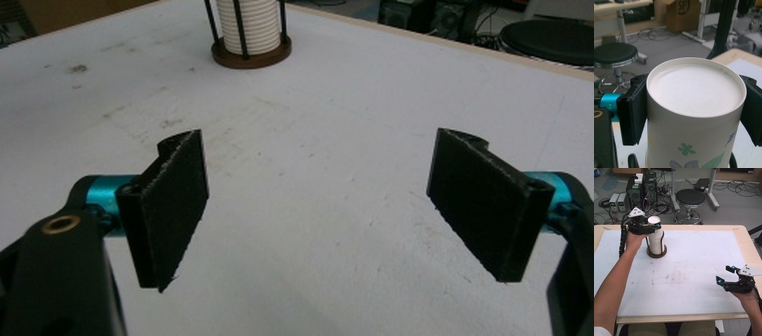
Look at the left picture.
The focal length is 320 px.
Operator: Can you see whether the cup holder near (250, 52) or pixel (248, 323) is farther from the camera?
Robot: The cup holder near (250, 52)
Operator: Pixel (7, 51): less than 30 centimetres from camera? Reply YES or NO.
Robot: NO
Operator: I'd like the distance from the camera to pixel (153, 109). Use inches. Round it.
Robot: 13 inches
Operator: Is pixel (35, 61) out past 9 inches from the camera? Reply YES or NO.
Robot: YES
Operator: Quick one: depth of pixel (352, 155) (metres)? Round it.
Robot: 0.26 metres
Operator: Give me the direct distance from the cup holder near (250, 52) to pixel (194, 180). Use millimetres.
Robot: 321 millimetres
